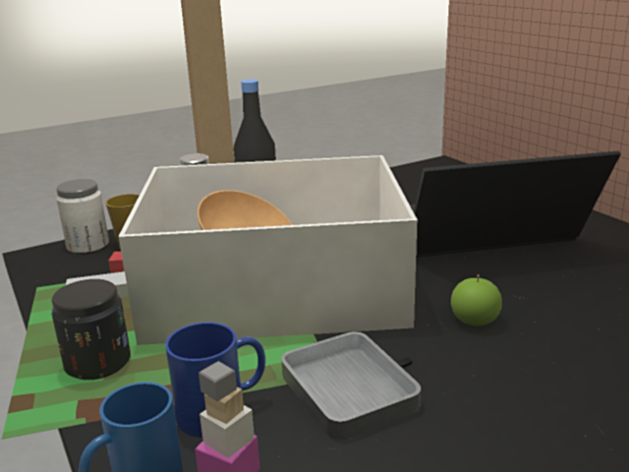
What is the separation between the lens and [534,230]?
3.890 feet

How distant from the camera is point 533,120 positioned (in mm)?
1444

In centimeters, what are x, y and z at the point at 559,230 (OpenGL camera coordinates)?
(44.1, 1.0, -119.9)

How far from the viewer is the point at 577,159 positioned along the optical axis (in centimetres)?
106.4

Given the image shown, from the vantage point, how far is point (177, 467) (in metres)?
0.687

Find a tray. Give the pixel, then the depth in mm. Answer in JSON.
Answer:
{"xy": [350, 384], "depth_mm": 846}

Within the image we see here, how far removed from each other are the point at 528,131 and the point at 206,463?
1.101 m

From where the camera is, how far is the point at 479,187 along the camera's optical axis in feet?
3.522

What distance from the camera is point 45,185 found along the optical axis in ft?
12.438

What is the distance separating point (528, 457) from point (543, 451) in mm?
20

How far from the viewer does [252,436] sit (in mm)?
643

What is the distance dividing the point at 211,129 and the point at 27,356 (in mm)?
3012

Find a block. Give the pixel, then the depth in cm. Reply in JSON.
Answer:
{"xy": [225, 406], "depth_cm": 60.7}

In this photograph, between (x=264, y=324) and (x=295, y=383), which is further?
(x=264, y=324)

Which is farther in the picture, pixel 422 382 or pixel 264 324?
pixel 264 324

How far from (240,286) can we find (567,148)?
81.5 cm

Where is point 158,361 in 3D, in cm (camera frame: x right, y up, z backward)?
(-21.4, -17.2, -91.4)

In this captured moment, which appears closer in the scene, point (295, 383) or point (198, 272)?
point (295, 383)

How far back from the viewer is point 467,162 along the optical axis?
1663 mm
